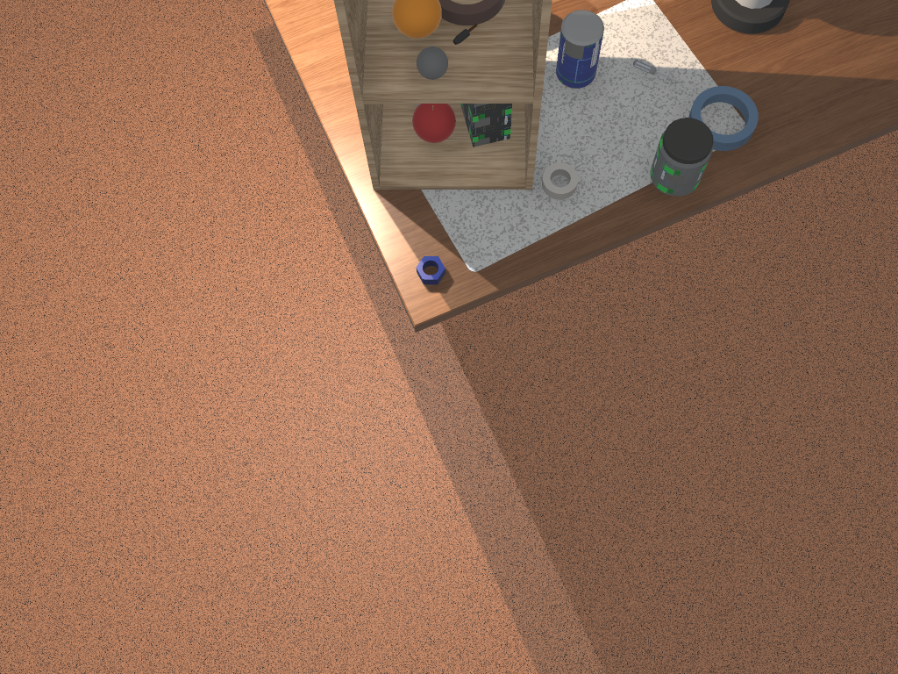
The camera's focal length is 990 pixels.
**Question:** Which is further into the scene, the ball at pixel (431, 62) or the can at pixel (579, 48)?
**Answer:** can

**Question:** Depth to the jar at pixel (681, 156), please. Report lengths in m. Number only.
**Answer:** 1.45

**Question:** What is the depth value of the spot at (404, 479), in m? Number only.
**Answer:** 2.32

